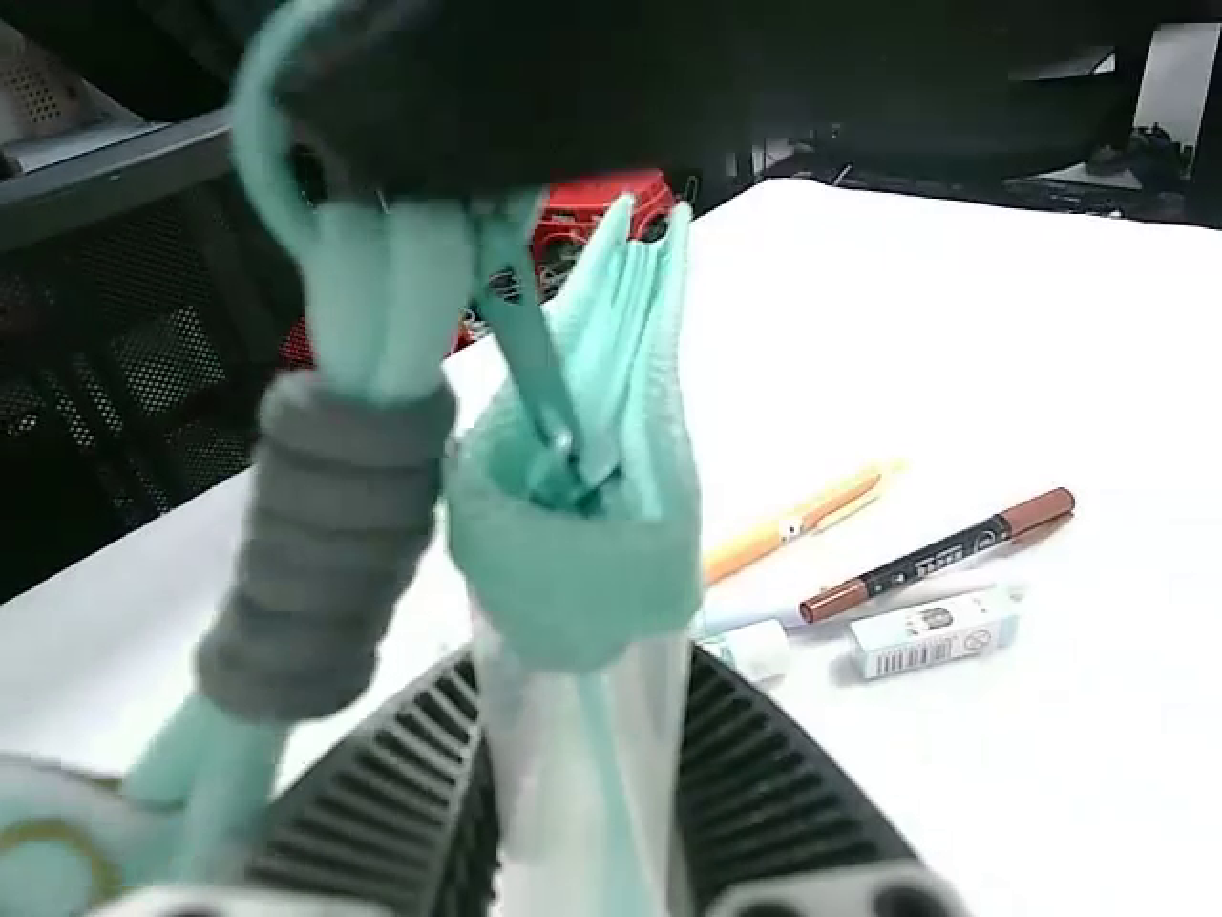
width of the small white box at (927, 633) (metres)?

~0.021 m

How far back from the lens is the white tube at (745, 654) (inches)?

~12.2 in

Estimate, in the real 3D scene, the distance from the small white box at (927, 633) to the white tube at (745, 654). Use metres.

~0.063 m

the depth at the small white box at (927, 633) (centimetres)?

~30.2 cm

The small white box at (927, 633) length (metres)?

~0.059 m

